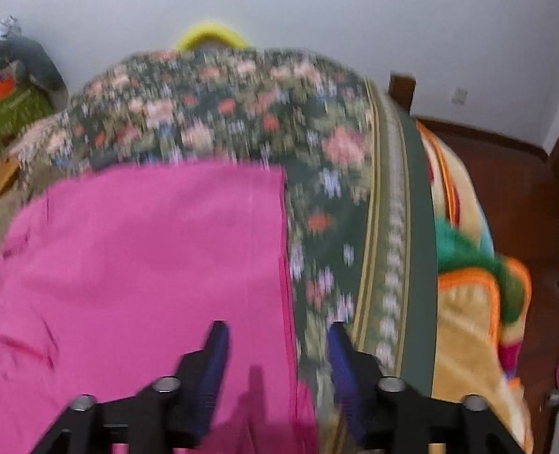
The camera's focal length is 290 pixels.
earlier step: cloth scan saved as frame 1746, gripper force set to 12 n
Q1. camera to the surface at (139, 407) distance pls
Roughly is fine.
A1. 6 centimetres

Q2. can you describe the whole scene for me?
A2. a bright pink cloth is spread over a dark green floral fabric on what looks like a bed, with a multicoloured cloth hanging at the right side. there's a pale wall behind and a reddish-brown floor on the right. two dark gripper fingers poke in from the bottom.

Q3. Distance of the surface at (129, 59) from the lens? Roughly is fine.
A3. 56 centimetres

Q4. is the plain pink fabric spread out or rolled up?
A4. spread out

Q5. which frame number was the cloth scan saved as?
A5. frame 1746

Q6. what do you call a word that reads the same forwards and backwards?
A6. a palindrome

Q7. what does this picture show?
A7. a gripper's view of a bright pink cloth lying on a dark floral fabric, with a colourful cloth off to the right.

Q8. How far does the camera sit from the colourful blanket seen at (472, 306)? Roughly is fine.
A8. 20 centimetres

